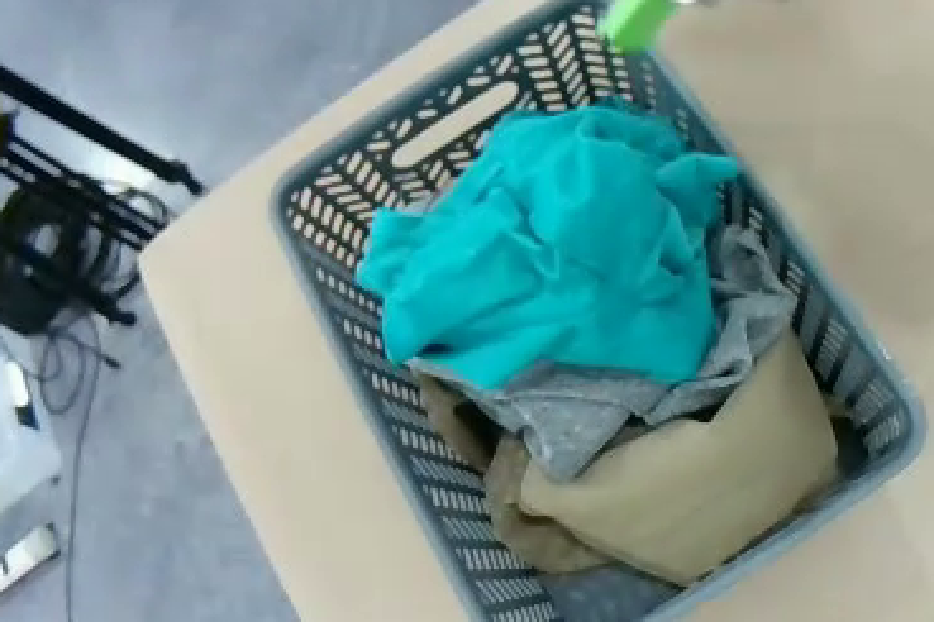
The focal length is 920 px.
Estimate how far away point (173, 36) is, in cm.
182.9
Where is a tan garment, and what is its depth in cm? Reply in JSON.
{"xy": [679, 496], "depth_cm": 41.8}
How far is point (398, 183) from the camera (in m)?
0.535
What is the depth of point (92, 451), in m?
1.604
